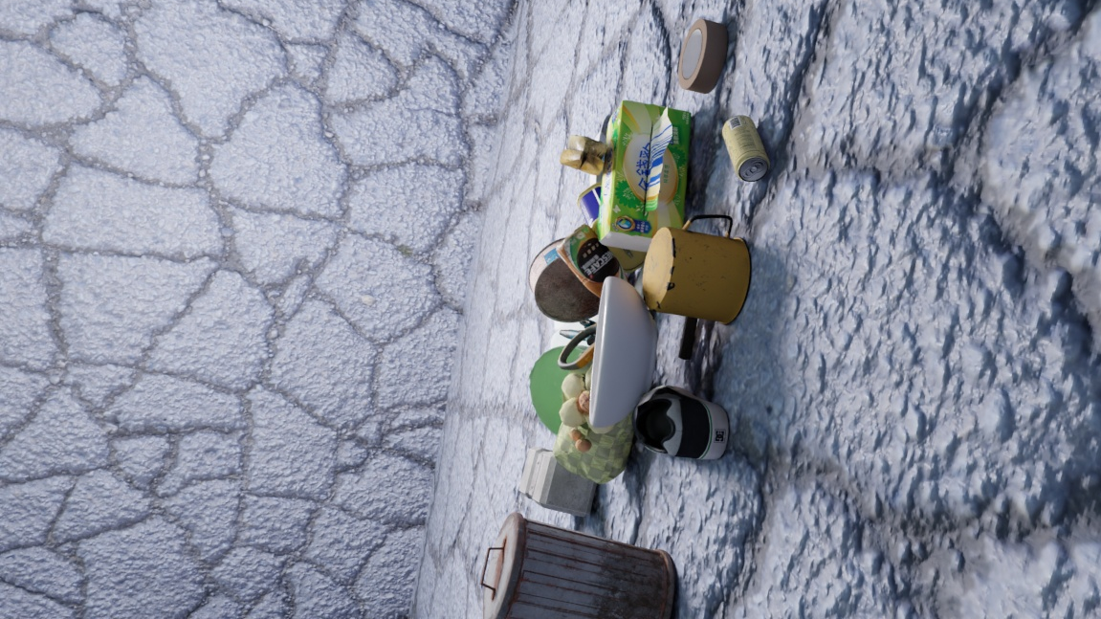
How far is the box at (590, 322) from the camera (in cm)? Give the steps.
Opposite edges: (552, 348), (638, 275)
Physical span ≈ 18.0 cm
Apparent span = √((638 - 552)² + (348 - 275)²) = 113 px
Focal length ≈ 880 px
Depth = focal length × physical span / apparent span = 880 × 18.0 / 113 = 140.2 cm
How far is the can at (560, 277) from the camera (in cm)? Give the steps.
Opposite edges: (545, 246), (590, 317)
Physical span ≈ 12.7 cm
Apparent span = √((590 - 545)² + (317 - 246)²) = 84 px
Depth = focal length × physical span / apparent span = 880 × 12.7 / 84 = 133.0 cm
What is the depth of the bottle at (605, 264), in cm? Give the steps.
Opposite edges: (575, 229), (629, 278)
Physical span ≈ 10.1 cm
Apparent span = √((629 - 575)² + (278 - 229)²) = 73 px
Depth = focal length × physical span / apparent span = 880 × 10.1 / 73 = 121.8 cm
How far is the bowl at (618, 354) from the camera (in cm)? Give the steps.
Opposite edges: (622, 279), (605, 429)
Physical span ≈ 17.7 cm
Apparent span = √((622 - 605)² + (429 - 279)²) = 151 px
Depth = focal length × physical span / apparent span = 880 × 17.7 / 151 = 103.2 cm
